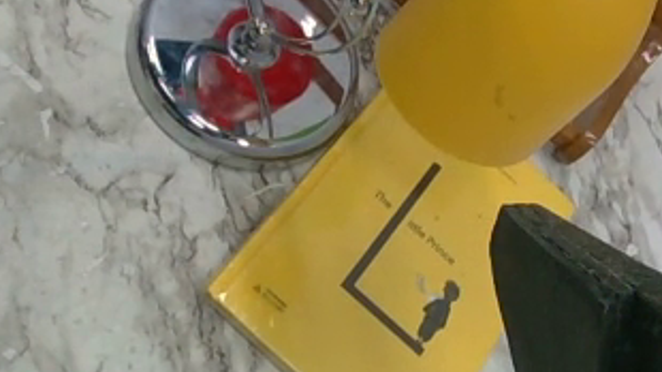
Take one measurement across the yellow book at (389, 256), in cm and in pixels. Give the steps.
Actual size ~ 14.6 cm
Opposite edges: (302, 182), (493, 344)
Size in pixels = sqrt((493 - 302)**2 + (344 - 182)**2) = 250 px
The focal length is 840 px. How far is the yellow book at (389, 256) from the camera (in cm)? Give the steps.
Depth = focal length * actual size / size in pixels = 840 * 14.6 / 250 = 49.1 cm
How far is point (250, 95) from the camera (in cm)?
50.5
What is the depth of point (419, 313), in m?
0.48
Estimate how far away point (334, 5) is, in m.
0.57
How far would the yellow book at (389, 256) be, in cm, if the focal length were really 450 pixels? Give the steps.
Depth = focal length * actual size / size in pixels = 450 * 14.6 / 250 = 26.3 cm
